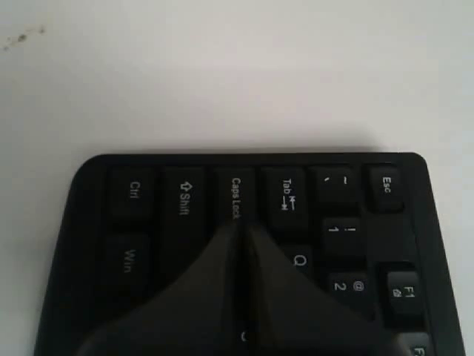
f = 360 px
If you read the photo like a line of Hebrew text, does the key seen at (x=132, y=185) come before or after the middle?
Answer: After
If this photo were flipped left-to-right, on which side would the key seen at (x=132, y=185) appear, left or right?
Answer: Right
